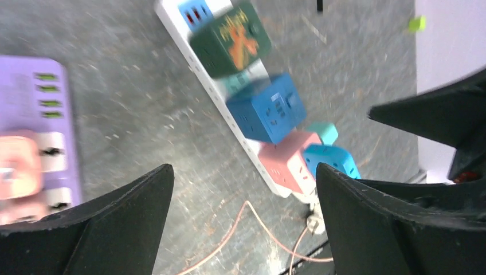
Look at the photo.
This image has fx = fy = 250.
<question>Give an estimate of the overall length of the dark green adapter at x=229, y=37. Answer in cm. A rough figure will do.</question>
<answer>Roughly 8 cm.</answer>
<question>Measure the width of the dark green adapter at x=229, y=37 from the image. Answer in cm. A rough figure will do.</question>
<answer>Roughly 5 cm.</answer>
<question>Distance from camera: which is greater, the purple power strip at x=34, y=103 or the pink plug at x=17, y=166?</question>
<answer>The purple power strip.</answer>
